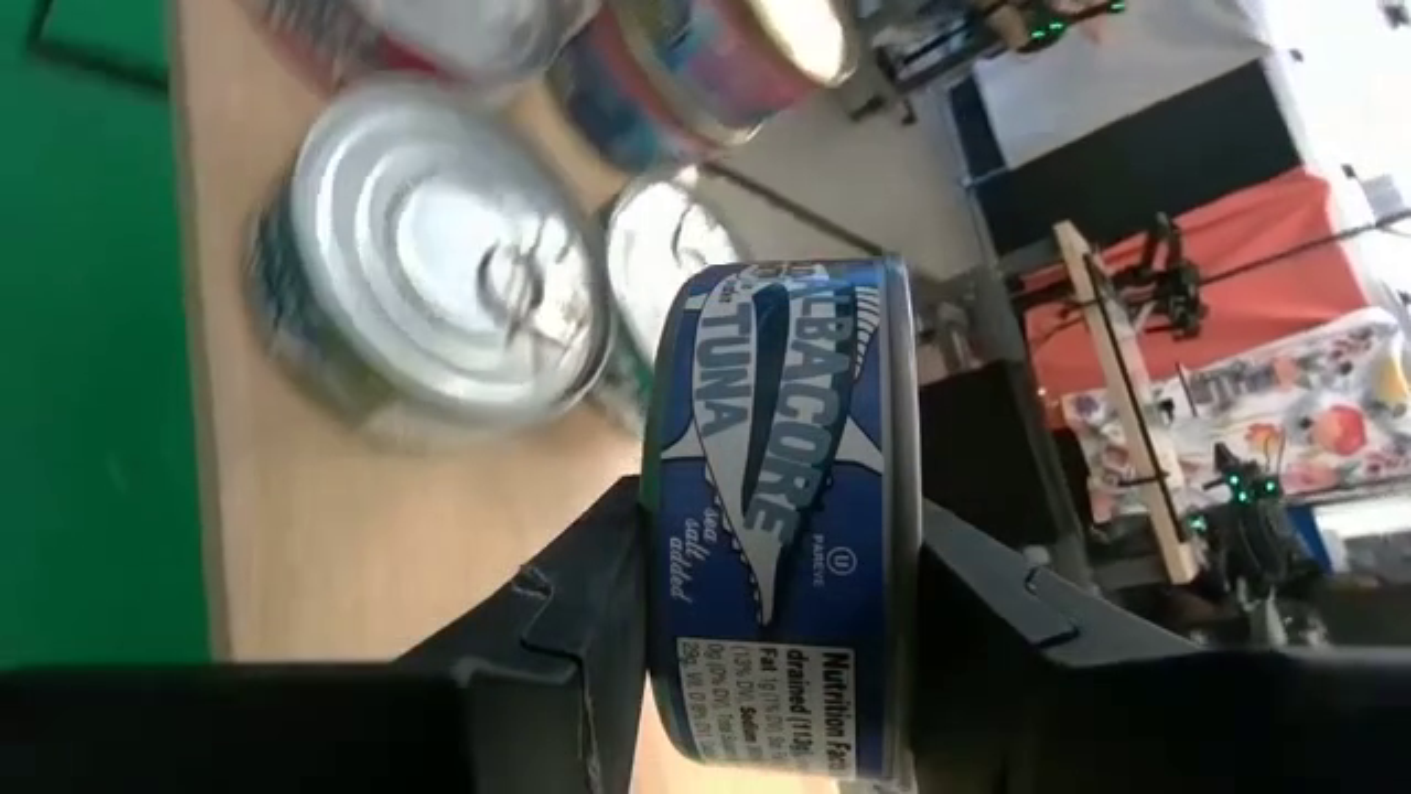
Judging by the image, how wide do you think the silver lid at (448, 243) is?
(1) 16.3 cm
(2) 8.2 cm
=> 2
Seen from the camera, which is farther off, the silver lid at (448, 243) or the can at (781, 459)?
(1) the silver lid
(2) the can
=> 1
